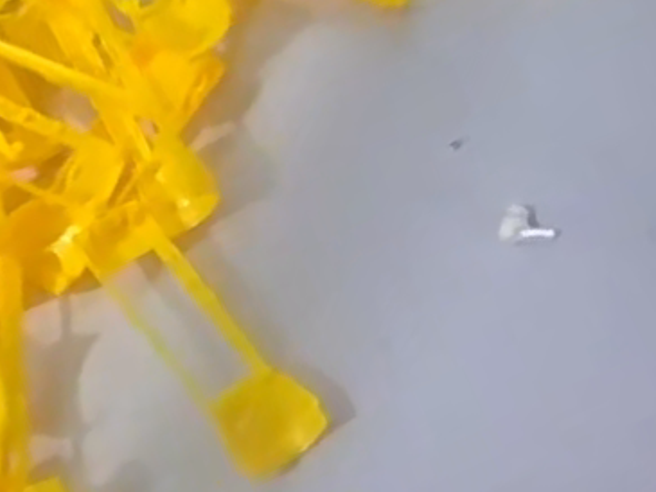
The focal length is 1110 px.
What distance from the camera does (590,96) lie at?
0.62 metres

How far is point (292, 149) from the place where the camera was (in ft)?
2.06

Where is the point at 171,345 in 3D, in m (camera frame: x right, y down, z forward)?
(-0.084, 0.053, 0.603)

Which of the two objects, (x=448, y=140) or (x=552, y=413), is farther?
(x=448, y=140)

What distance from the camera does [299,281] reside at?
601 millimetres

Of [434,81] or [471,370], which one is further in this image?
[434,81]

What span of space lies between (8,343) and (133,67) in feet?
0.54

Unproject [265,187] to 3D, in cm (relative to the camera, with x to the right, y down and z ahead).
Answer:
(-3.5, -3.3, 62.1)

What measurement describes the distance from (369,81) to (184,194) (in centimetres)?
12.5

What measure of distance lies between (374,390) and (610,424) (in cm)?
12.1

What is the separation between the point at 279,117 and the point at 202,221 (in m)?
0.08

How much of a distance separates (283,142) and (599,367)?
0.21 meters

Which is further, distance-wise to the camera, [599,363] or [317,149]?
[317,149]

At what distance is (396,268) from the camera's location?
59.8cm

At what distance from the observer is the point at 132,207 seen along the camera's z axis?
0.61 meters

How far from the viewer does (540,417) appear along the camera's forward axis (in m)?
0.56

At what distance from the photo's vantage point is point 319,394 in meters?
0.58

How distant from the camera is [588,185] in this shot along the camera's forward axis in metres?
0.60

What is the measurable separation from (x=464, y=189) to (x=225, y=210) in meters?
0.13

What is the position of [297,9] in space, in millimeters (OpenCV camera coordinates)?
(-18, -141, 655)

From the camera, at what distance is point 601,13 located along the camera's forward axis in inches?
24.79
